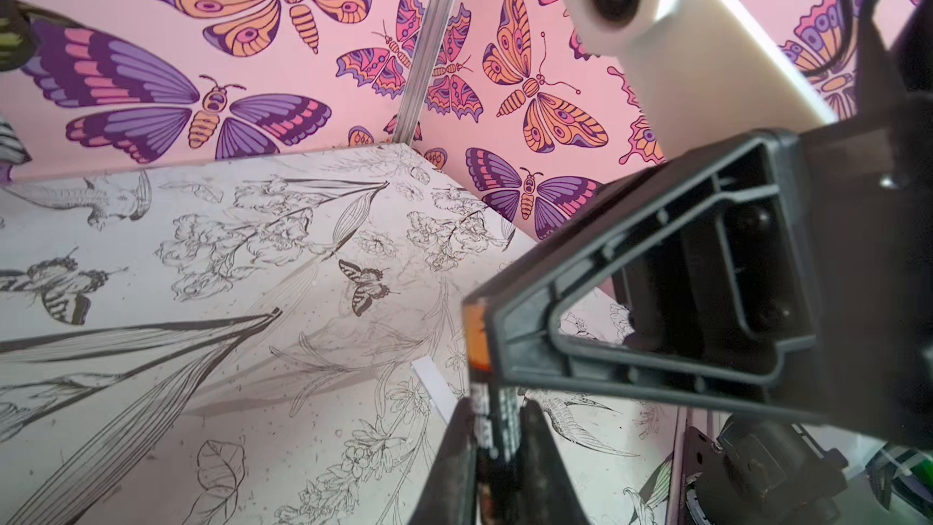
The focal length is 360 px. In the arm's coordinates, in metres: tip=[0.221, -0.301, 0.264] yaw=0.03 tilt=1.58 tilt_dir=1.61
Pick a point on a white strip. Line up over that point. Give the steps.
White strip: pixel (434, 386)
Going straight down, the gripper lands at: (500, 419)
Error right in the picture ≈ 0.022 m, after correcting for the viewing angle (in raw pixels, the point is left of the landing spot)
Error up in the picture ≈ 0.209 m
Picture right, in the arm's axes = (cos(yaw), sin(yaw)) = (cos(0.03), sin(0.03)) = (1.000, 0.030)
Picture up, in the arm's axes = (-sin(yaw), cos(yaw)) = (-0.030, 1.000)
Move = error right × picture right + error up × picture up = 0.022 × (1.000, 0.030) + 0.209 × (-0.030, 1.000) = (0.016, 0.210) m
New position = tip + move = (0.221, -0.301) + (0.016, 0.210) = (0.237, -0.091) m
Length of the move = √(0.016² + 0.210²) = 0.211 m
Lined up to begin with (within 0.02 m)? 0.211 ≥ 0.02, so no
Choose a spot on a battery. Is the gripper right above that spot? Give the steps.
Battery: pixel (496, 451)
Going straight down, the gripper lands at: (500, 419)
Error right in the picture ≈ -0.006 m
Error up in the picture ≈ -0.017 m
Picture right, in the arm's axes = (cos(yaw), sin(yaw)) = (cos(0.03), sin(0.03)) = (1.000, 0.030)
Picture up, in the arm's axes = (-sin(yaw), cos(yaw)) = (-0.030, 1.000)
Move = error right × picture right + error up × picture up = -0.006 × (1.000, 0.030) + (-0.017) × (-0.030, 1.000) = (-0.005, -0.017) m
New position = tip + move = (0.221, -0.301) + (-0.005, -0.017) = (0.216, -0.318) m
Length of the move = √((-0.005)² + (-0.017)²) = 0.018 m
Lined up (within 0.02 m)? 0.018 < 0.02, so yes
